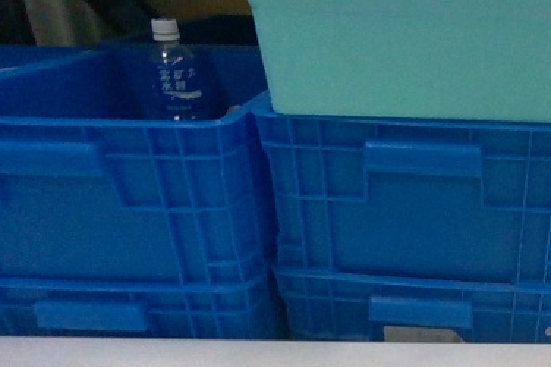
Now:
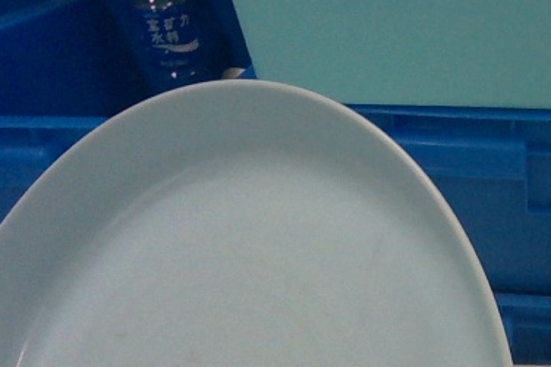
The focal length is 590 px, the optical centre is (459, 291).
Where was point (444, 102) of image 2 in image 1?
[417, 114]
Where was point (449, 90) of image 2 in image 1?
[421, 104]
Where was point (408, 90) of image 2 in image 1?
[389, 104]
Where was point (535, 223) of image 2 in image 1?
[489, 218]
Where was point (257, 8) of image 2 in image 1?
[274, 38]
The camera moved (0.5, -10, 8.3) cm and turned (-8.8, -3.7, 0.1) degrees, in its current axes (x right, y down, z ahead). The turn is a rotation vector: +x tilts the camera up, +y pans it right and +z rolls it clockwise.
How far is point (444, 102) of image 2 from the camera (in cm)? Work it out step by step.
In image 1: (417, 114)
Lens distortion: small
Without the rotation = (417, 114) rotated by (8.8, 3.7, -0.1) degrees = (453, 10)
Shift in y = 10 - 102 = -92 px
Pixels from centre = 10 - 291 = -281 px
Depth = (focal length * move down - pixels from centre * move ahead) / shift = (590 * (-10) - (-281) * 8.3) / (-92) = (-5900 - (-2332.3)) / (-92) = -3567.7 / (-92) = 38.8 cm
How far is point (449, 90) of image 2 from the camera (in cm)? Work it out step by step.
In image 1: (421, 104)
Lens distortion: small
Without the rotation = (421, 104) rotated by (8.8, 3.7, -0.1) degrees = (458, -1)
Shift in y = -1 - 90 = -91 px
Pixels from centre = -1 - 291 = -292 px
Depth = (focal length * move down - pixels from centre * move ahead) / shift = (590 * (-10) - (-292) * 8.3) / (-91) = (-5900 - (-2423.6)) / (-91) = -3476.4 / (-91) = 38.2 cm
